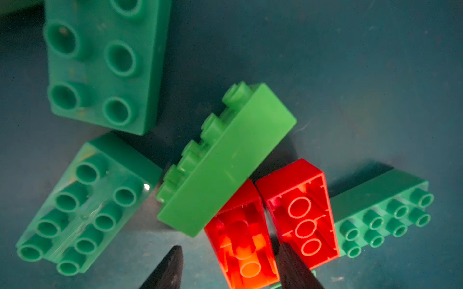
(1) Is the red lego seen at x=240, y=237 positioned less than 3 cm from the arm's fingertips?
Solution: yes
